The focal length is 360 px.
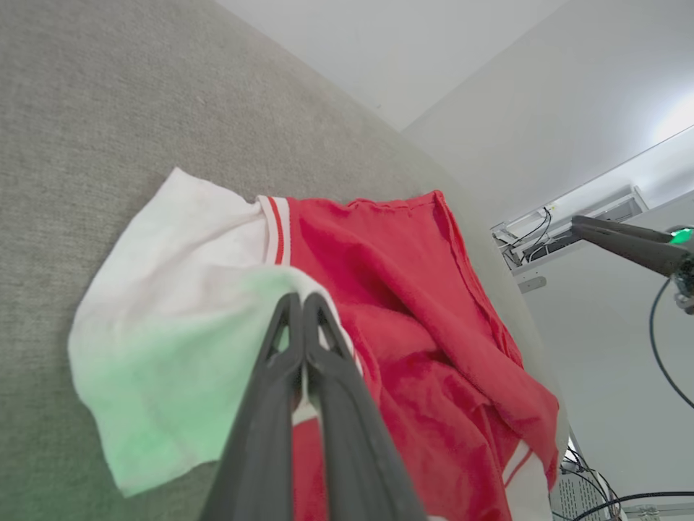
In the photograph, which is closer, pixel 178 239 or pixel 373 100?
pixel 178 239

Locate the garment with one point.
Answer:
(408,274)

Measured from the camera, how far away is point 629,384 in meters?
1.226

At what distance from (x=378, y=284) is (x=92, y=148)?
16.5cm

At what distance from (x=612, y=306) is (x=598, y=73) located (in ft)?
2.729

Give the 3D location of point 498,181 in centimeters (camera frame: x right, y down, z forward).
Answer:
(47.2, -24.8, 117.1)

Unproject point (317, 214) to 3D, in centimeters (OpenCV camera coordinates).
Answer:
(-1.8, -2.7, 21.1)

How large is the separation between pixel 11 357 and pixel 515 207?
4.819ft

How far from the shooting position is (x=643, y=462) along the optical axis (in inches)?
44.53

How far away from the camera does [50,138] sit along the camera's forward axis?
12.2cm

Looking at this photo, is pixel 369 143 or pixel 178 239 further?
pixel 369 143

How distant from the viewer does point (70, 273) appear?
0.111 metres

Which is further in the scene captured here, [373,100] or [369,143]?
[373,100]

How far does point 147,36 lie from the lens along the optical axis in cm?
18.6

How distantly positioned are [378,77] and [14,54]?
1.918ft

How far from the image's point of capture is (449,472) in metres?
0.221

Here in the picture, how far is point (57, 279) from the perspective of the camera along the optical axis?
108 mm

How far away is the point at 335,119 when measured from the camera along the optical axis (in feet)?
1.017
